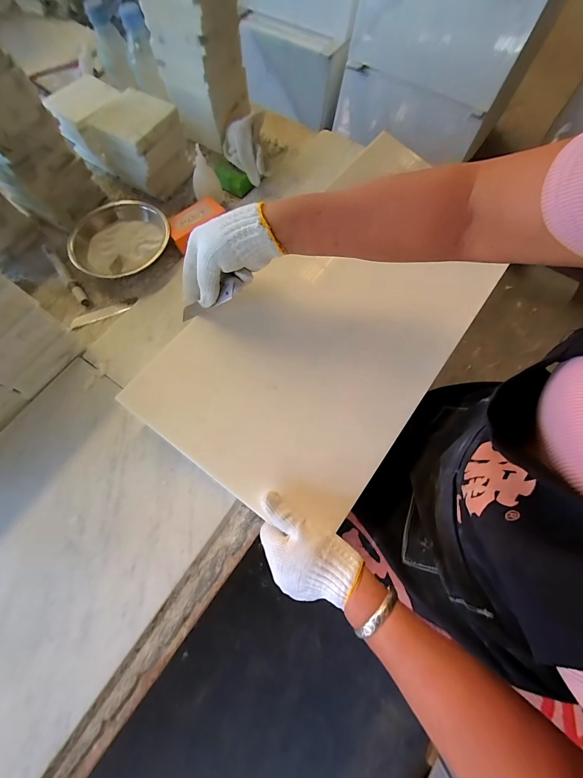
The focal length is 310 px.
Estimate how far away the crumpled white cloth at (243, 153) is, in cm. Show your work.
Opposite edges: (253, 111), (255, 187)
Actual size ≈ 12.9 cm
Apparent size = √((255 − 253)² + (187 − 111)²) = 76 px
Distance from the camera = focal length × actual size ÷ apparent size = 310 × 12.9 ÷ 76 = 52.6 cm
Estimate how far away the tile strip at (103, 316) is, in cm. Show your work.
Opposite edges: (70, 324), (136, 302)
Actual size ≈ 10.7 cm
Apparent size = √((136 − 70)² + (324 − 302)²) = 70 px
Distance from the camera = focal length × actual size ÷ apparent size = 310 × 10.7 ÷ 70 = 47.4 cm
